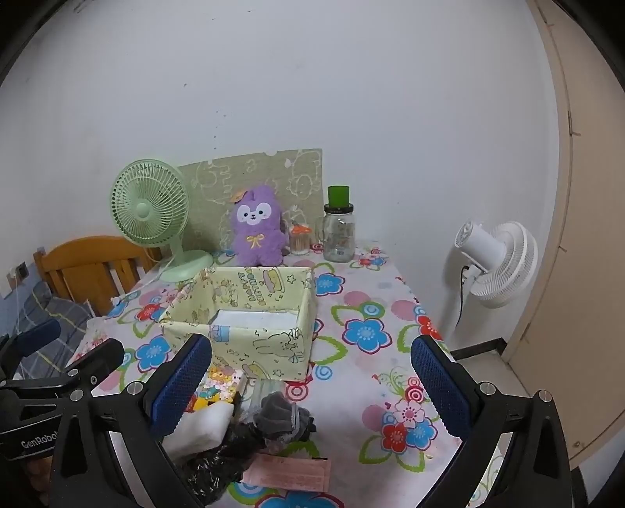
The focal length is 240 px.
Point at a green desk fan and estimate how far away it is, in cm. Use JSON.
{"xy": [150, 211], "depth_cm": 42.9}
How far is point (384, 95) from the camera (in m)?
0.525
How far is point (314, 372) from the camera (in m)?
0.309
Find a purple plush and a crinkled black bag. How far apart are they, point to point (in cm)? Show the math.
Purple plush: pixel (258, 227), depth ≈ 57.6 cm
Crinkled black bag: pixel (223, 457), depth ≈ 16.2 cm
Offset in the image plane ≈ 28.1 cm
Depth offset = 57.6 − 16.2 = 41.4 cm
Distance = √(offset in the image plane² + depth offset²) = √(28.1² + 41.4²) = 50.0 cm
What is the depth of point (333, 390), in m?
0.280
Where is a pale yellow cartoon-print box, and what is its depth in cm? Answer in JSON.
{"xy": [242, 332], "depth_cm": 25.3}
